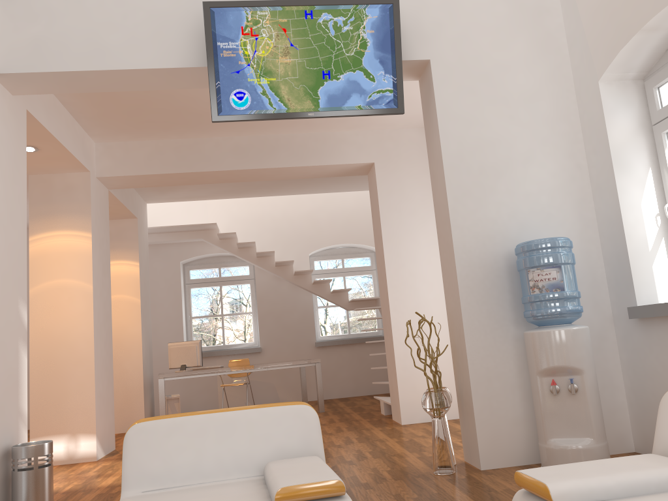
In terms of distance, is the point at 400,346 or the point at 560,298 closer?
the point at 560,298

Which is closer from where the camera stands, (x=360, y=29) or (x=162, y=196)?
(x=360, y=29)

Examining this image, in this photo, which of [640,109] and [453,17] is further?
[453,17]

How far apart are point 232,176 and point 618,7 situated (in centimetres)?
435

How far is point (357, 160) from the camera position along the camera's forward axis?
6.78 meters

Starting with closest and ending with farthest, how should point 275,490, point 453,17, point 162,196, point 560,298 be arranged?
point 275,490 → point 560,298 → point 453,17 → point 162,196

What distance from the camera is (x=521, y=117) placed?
173 inches

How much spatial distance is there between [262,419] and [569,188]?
2925 millimetres

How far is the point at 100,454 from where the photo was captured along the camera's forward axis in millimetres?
5876

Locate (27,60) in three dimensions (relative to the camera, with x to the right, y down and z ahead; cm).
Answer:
(-216, -133, 407)

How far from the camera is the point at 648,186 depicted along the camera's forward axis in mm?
4066

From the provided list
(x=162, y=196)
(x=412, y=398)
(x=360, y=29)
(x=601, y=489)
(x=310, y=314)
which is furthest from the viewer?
(x=310, y=314)

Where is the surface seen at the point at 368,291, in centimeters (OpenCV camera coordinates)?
(76, 89, 1266)

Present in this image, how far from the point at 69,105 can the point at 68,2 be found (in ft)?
4.98

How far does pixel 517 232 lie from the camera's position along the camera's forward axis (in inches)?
167

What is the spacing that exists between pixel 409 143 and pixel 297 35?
303 centimetres

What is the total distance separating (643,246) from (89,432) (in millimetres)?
5254

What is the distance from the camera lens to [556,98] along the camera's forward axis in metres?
4.45

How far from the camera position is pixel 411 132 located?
6.91 m

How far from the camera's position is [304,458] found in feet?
8.60

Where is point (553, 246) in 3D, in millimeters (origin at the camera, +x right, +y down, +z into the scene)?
(1431, -23, 3772)

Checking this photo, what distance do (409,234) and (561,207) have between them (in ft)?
8.31

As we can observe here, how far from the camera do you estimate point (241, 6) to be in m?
4.02
